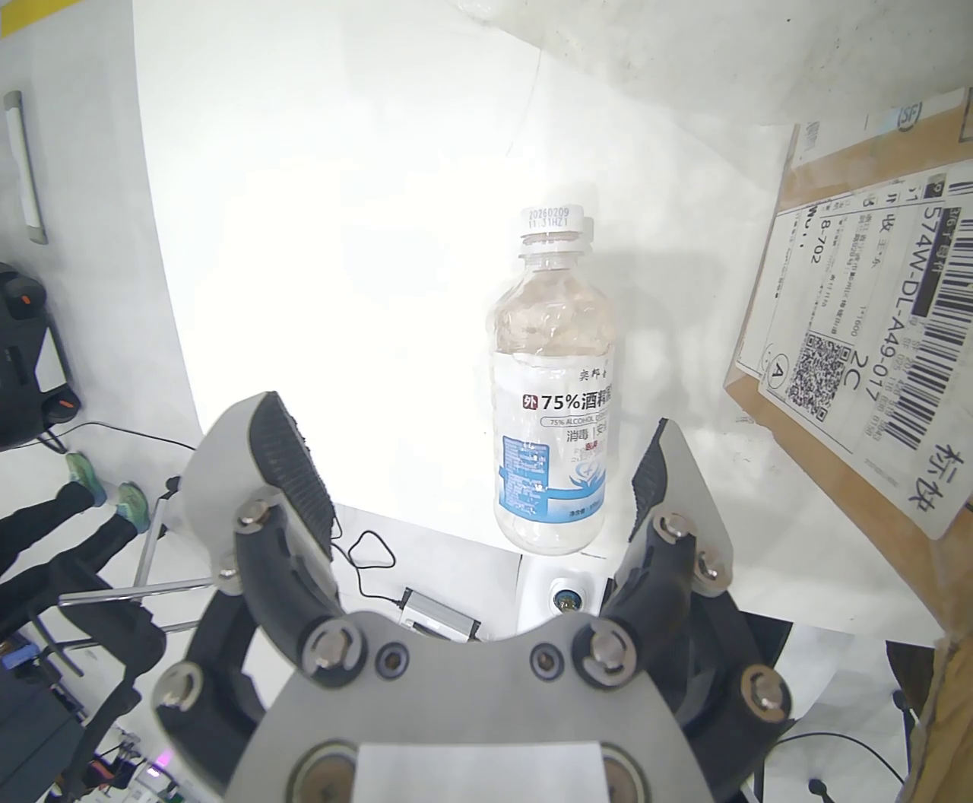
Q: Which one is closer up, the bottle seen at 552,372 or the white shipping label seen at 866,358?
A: white shipping label
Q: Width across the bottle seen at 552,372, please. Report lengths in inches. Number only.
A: 2.3
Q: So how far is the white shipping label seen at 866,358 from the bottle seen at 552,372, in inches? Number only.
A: 4.1
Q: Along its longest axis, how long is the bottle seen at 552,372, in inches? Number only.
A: 6.8
